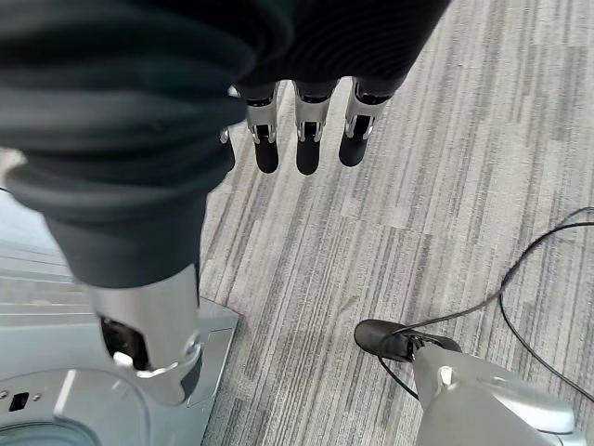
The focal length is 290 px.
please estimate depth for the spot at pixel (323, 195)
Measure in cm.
67.2 centimeters.
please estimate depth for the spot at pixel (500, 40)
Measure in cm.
64.9 centimeters.
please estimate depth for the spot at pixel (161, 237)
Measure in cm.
5.8 centimeters.
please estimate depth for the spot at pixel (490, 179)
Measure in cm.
59.8 centimeters.
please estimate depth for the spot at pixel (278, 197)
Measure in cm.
70.2 centimeters.
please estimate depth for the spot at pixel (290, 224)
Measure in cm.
67.8 centimeters.
